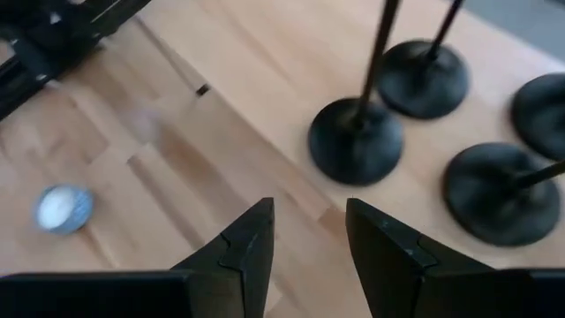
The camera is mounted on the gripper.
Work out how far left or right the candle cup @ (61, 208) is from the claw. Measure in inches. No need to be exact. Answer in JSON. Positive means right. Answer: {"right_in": -12}
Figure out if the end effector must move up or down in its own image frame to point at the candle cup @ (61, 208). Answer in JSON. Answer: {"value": "down"}
